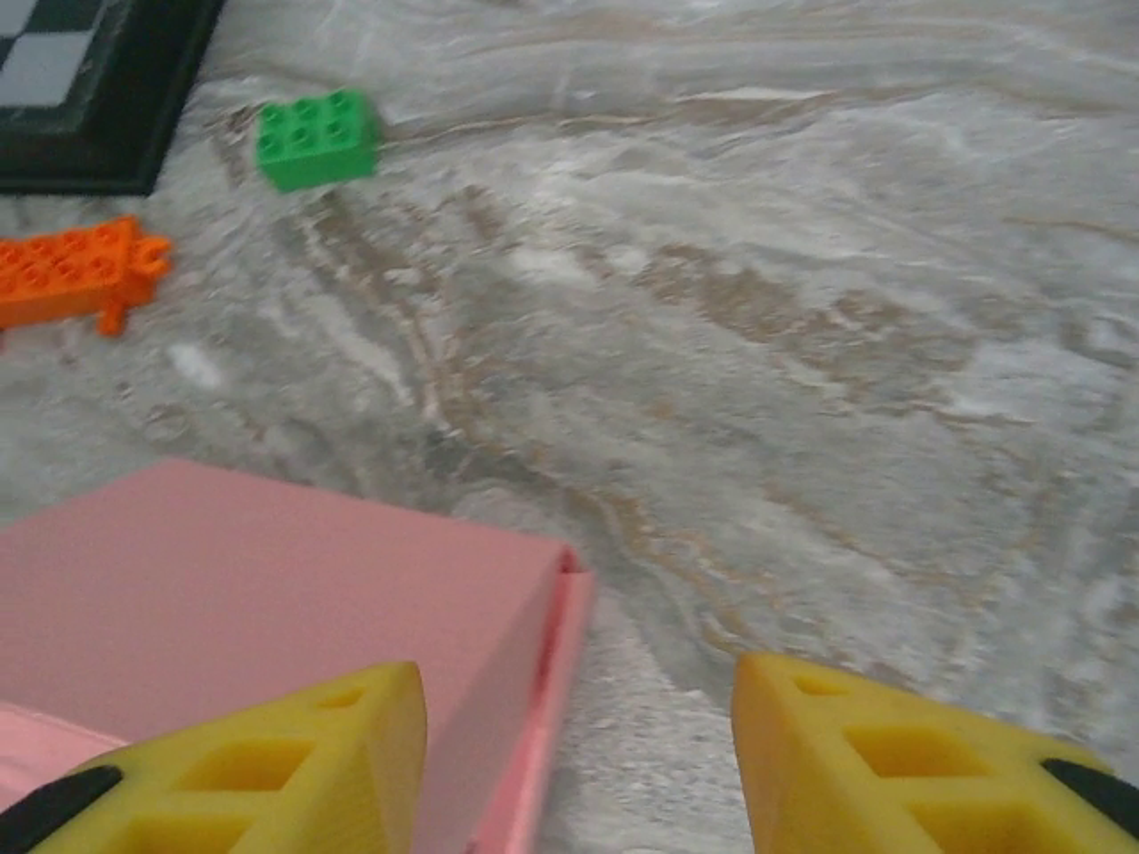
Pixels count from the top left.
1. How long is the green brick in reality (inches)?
2.1 in
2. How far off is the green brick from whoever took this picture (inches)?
11.8 in
